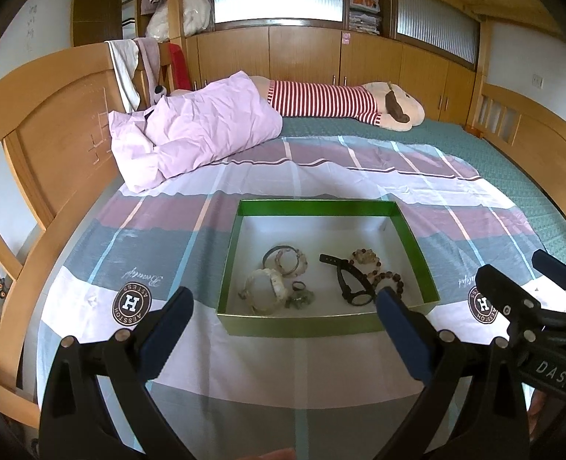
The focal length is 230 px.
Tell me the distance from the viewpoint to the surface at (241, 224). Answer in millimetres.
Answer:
The camera is 380mm from the surface at (241, 224).
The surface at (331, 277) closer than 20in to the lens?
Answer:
Yes.
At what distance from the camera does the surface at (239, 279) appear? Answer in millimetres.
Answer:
Looks like 334mm.
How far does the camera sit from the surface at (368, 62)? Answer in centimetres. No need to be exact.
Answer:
The surface at (368, 62) sits about 94cm away.
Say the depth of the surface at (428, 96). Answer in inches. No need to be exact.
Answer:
The camera is 41in from the surface at (428, 96).
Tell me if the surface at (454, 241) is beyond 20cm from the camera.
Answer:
Yes.
